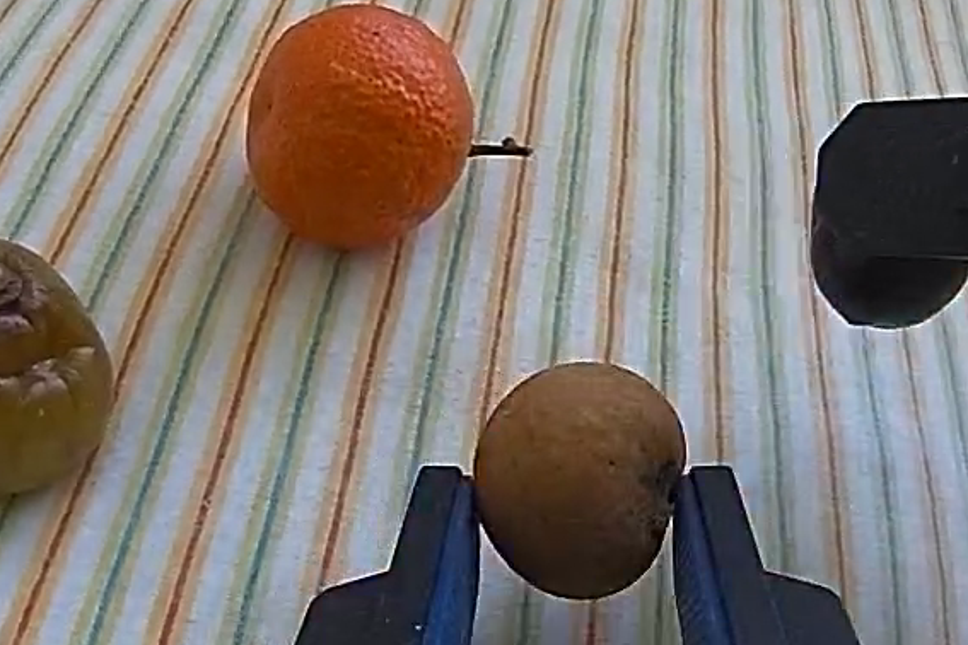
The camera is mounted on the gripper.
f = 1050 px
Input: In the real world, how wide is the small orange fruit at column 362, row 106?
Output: approx. 3.4 centimeters
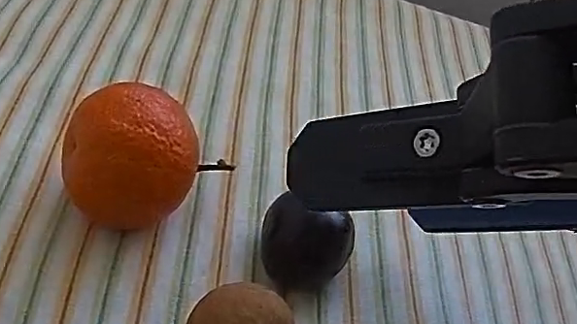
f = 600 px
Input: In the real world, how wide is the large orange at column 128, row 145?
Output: approx. 3.4 centimeters
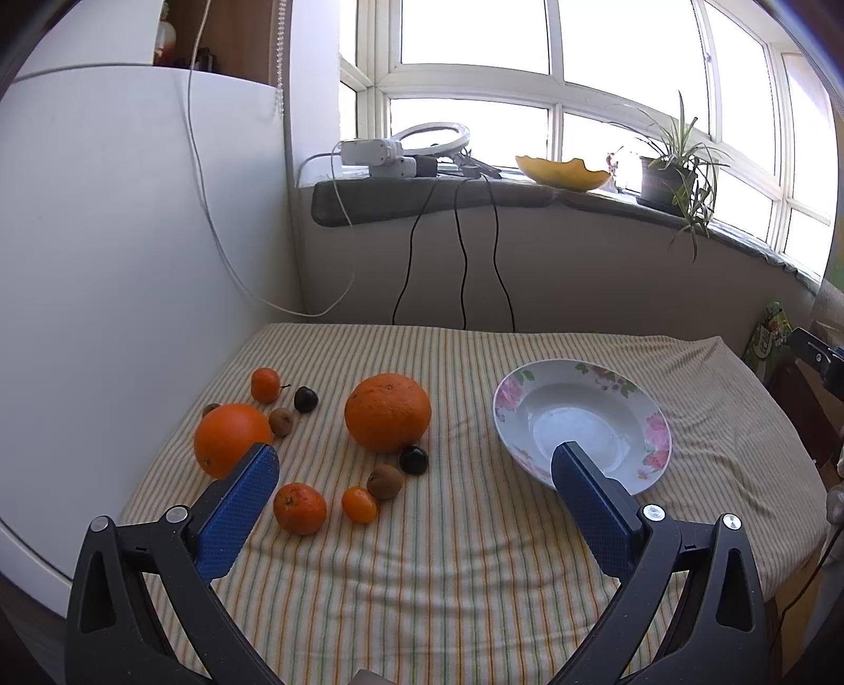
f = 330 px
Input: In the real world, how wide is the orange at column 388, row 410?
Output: approx. 7.2 centimeters
